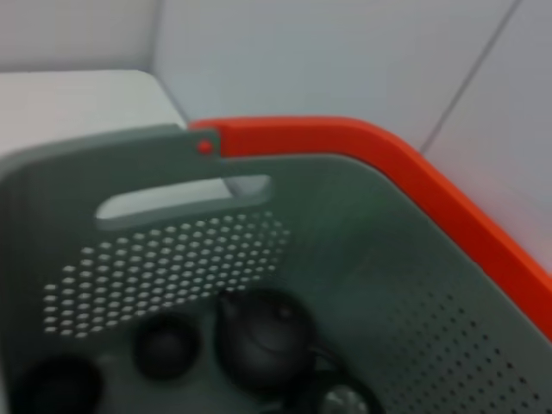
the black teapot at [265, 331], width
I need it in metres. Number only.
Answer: 0.070
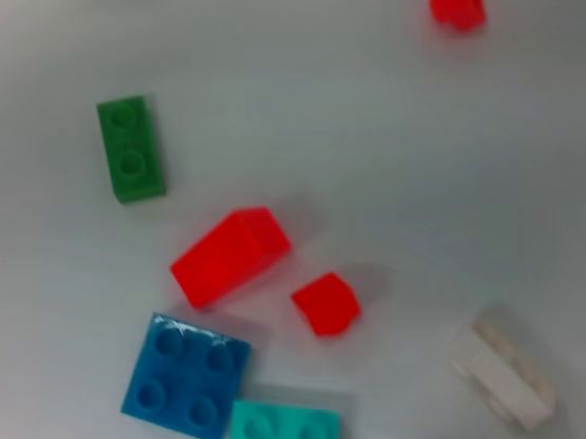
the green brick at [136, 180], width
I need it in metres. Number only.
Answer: 0.016
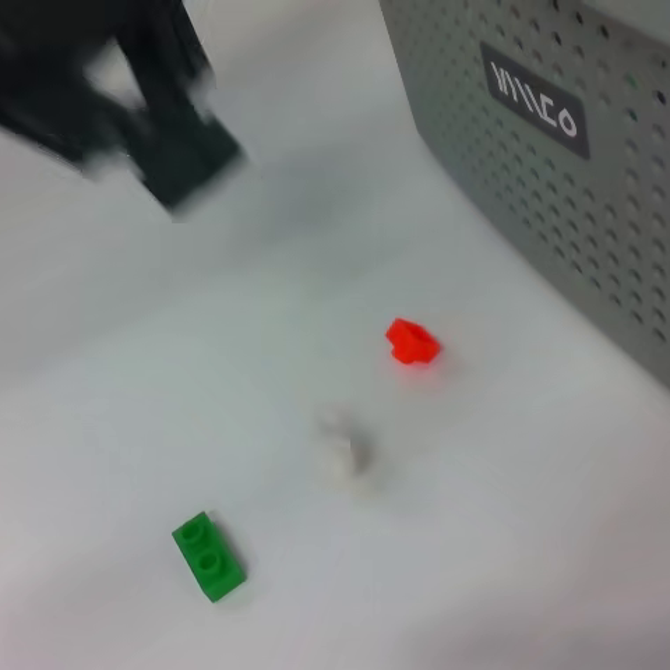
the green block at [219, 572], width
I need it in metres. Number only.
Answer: 0.016
